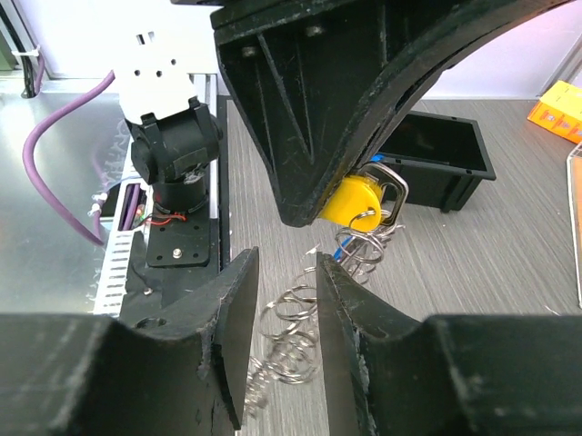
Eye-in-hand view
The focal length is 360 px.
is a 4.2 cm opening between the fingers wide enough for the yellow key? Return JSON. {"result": true}
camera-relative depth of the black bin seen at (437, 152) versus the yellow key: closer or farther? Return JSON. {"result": "farther"}
